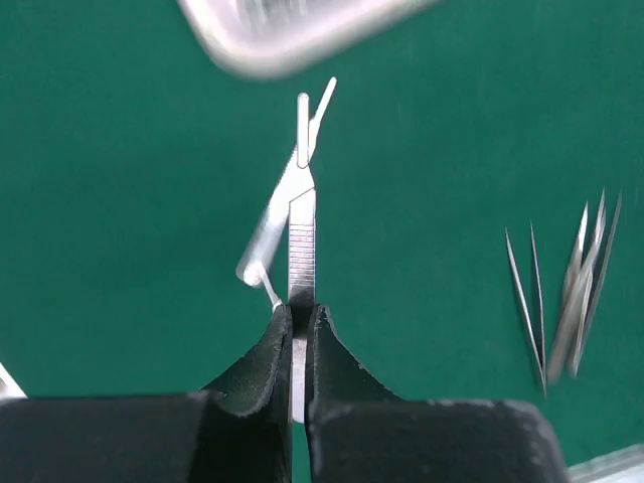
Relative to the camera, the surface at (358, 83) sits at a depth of 21.2 centimeters.
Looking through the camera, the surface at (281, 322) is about 12.1 centimeters away.
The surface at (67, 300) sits 22.8 centimeters from the camera.
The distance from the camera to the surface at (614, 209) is 25.8 centimeters.
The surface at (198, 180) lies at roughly 21.7 centimeters from the camera.
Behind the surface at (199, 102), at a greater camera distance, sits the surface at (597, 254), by 6.1 centimeters.
